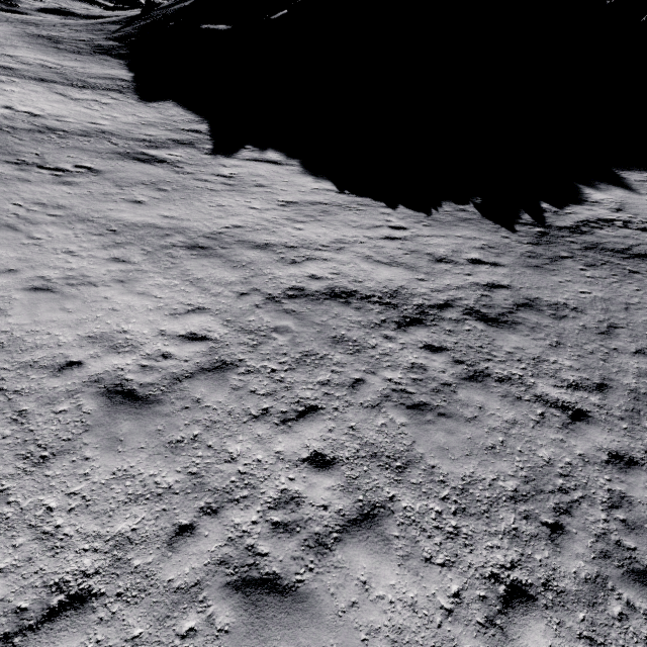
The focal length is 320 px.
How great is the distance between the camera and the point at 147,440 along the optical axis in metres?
5.58

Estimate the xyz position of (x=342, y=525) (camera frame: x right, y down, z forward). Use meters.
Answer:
(0.29, 3.11, 5.00)

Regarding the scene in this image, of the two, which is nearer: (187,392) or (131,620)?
(131,620)

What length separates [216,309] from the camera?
8.48 metres

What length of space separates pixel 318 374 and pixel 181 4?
76.5 metres

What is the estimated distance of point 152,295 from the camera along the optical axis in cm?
851

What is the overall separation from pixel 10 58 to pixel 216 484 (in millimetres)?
45778

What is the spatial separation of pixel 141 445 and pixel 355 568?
12.9 ft

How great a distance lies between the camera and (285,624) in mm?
4055

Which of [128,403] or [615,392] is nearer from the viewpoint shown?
[128,403]

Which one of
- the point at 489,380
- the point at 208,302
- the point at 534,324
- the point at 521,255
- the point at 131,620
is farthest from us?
the point at 521,255

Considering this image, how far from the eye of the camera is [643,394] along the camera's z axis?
755 centimetres

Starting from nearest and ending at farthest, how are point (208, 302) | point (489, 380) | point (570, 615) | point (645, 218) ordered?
1. point (570, 615)
2. point (489, 380)
3. point (208, 302)
4. point (645, 218)

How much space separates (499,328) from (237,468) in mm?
7647

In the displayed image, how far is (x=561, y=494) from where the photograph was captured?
571cm

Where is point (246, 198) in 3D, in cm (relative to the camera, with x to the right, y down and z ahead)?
(-338, -546, 1415)

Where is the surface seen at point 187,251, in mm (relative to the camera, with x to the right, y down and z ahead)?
(-4344, -2309, 10336)

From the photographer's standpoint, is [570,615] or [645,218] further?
[645,218]

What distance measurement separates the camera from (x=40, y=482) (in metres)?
4.84

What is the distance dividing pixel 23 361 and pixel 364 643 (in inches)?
296

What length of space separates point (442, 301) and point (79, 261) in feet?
34.5

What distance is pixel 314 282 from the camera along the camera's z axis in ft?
32.3

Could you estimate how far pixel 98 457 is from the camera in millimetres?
5242
